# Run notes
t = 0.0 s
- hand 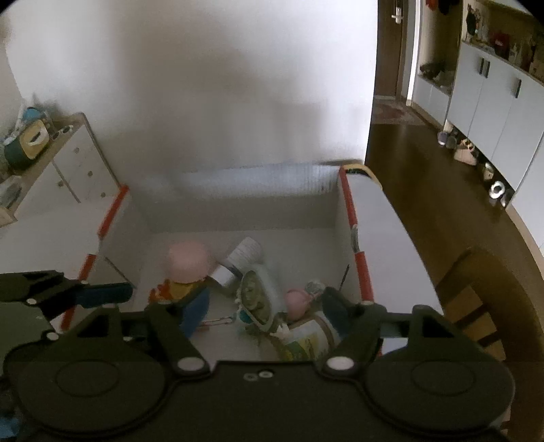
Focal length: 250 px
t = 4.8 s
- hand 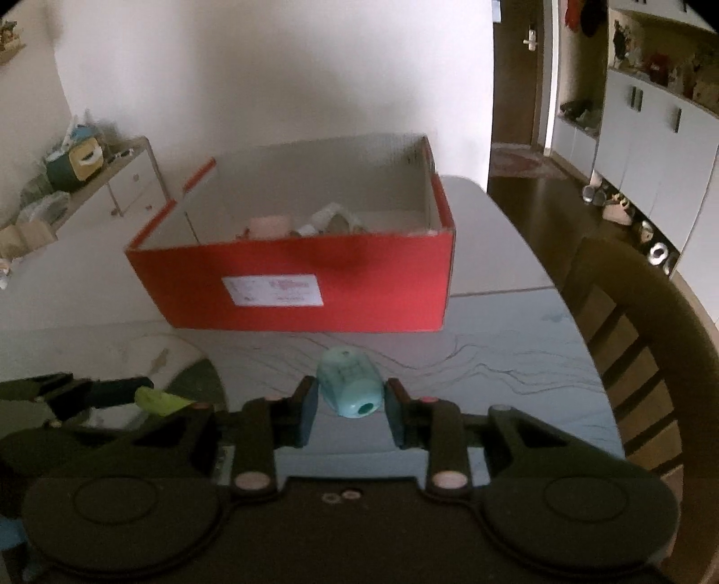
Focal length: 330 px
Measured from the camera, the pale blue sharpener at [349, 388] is 0.14 meters away.
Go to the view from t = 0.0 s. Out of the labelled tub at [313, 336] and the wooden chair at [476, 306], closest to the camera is the labelled tub.
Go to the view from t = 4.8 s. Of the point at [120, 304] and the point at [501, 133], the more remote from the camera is the point at [501, 133].
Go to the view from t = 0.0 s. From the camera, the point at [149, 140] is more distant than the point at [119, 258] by 0.76 meters.
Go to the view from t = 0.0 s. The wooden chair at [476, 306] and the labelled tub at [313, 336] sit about 0.32 meters from each other.
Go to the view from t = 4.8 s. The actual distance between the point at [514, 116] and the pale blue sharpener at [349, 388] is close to 3.09 meters.
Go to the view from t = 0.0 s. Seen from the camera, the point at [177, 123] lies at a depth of 0.99 meters.
